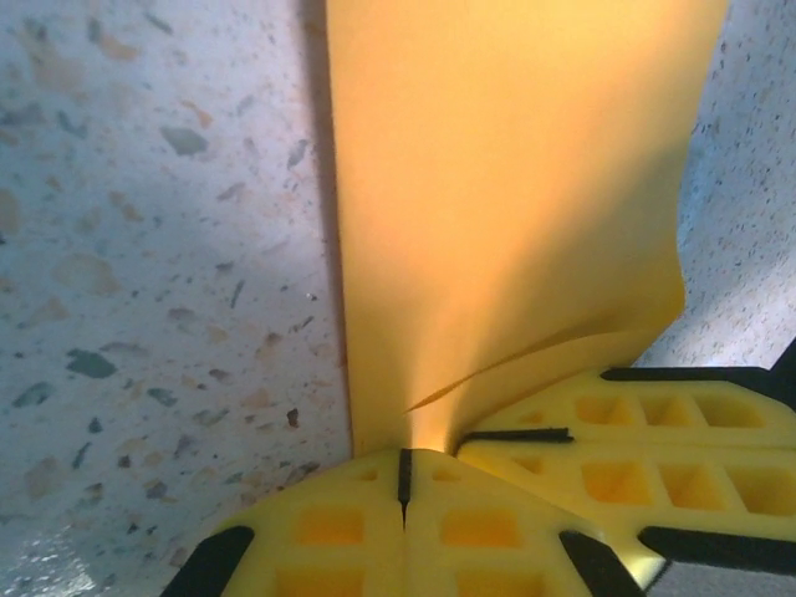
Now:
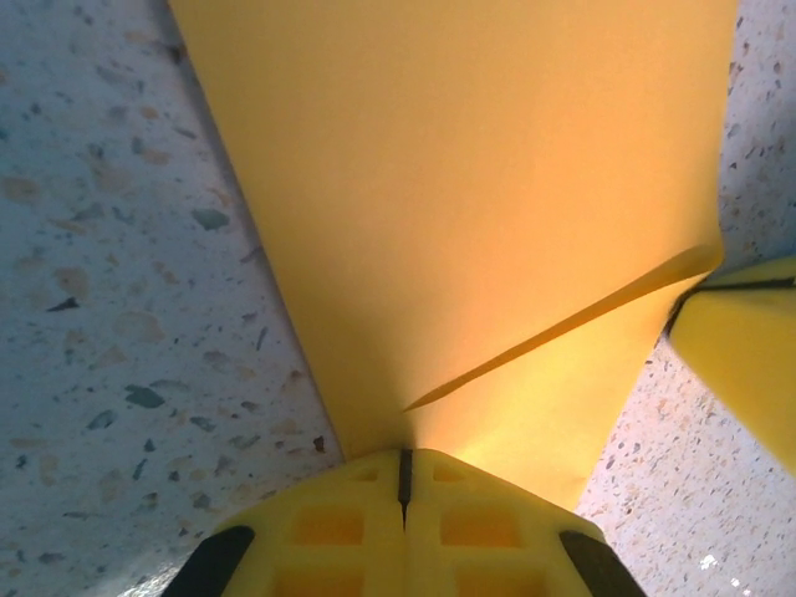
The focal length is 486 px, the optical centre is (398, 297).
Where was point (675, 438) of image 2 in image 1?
hidden
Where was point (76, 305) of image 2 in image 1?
[3, 241]
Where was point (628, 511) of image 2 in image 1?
hidden
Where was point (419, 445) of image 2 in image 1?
moved
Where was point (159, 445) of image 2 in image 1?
[108, 425]
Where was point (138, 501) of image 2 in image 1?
[78, 495]
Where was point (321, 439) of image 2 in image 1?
[295, 412]
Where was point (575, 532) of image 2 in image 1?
on the gripper
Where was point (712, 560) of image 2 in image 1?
hidden
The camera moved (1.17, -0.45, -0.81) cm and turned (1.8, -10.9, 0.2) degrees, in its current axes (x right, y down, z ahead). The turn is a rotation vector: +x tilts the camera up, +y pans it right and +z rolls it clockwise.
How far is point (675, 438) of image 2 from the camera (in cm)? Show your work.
Match in image 1: hidden, so can't triangulate
Depth ≈ 14.0 cm
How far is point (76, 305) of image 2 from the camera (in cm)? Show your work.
Match in image 1: (3, 241)
Lens distortion: small
With the camera's turn undone = (3, 241) rotated by (-1.8, 10.9, -0.2) degrees = (138, 263)
Parallax in x = 138 - 76 = 62 px
Pixels from centre = 138 - 398 = -260 px
Depth = (focal length × move right - pixels from centre × move ahead) / parallax = (486 × 1.17 - (-260) × (-0.81)) / 62 = (568.62 - 210.6) / 62 = 358.02 / 62 = 5.8 cm
